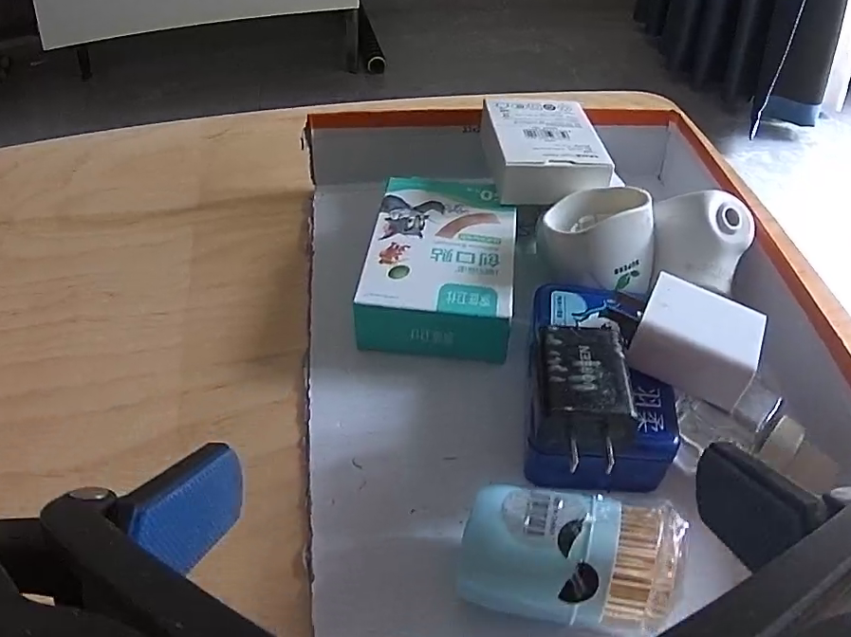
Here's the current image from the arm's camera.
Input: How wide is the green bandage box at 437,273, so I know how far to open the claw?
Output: Around 6.5 centimeters across.
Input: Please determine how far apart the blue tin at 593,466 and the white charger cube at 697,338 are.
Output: I get 5.9 centimeters.
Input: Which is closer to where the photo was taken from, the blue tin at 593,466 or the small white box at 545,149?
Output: The blue tin is closer.
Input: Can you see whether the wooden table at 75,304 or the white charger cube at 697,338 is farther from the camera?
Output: I think the wooden table.
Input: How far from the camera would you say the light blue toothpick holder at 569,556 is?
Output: About 19.2 centimeters from the camera.
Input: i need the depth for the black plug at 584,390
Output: The black plug at 584,390 sits about 22.9 centimeters away.
